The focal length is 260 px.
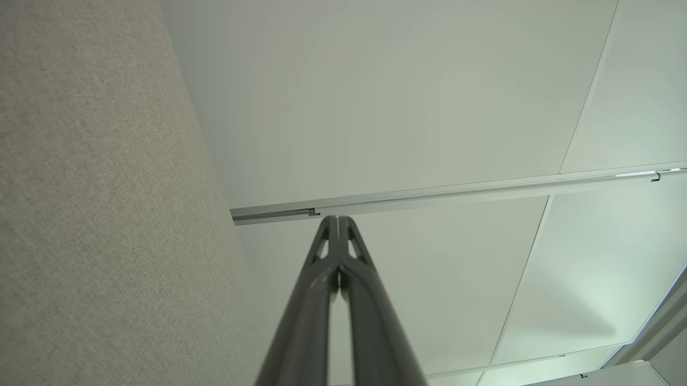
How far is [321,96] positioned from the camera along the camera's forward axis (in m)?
0.625

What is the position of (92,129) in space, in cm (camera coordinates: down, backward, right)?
(-5.3, -17.8, -17.8)

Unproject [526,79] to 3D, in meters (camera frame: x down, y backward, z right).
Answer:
(-0.311, -0.638, 0.455)

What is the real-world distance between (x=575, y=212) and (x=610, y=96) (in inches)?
15.25

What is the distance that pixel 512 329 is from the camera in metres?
1.212

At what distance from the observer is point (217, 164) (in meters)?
0.681

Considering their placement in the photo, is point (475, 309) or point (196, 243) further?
point (475, 309)

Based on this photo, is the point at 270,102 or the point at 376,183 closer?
the point at 270,102

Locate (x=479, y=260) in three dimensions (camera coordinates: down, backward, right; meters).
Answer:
(0.208, -0.959, 0.500)

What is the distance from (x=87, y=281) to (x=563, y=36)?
3.028 feet

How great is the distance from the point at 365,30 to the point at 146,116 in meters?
0.492

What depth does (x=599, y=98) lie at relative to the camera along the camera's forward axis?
0.677m

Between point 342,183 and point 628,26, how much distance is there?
808 mm

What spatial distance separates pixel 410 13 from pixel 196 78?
48.8 centimetres

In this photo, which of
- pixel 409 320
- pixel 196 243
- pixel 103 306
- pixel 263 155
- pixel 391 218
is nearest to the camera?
pixel 103 306

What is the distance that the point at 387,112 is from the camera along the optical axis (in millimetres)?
656

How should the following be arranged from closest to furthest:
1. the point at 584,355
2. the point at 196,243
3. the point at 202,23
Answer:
the point at 196,243, the point at 202,23, the point at 584,355

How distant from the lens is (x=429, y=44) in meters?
0.585

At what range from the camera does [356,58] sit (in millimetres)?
588

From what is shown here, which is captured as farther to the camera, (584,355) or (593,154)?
(584,355)

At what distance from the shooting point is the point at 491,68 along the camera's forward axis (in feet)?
2.032

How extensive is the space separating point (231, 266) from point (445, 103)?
608mm

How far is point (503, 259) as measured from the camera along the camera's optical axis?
3.180 ft
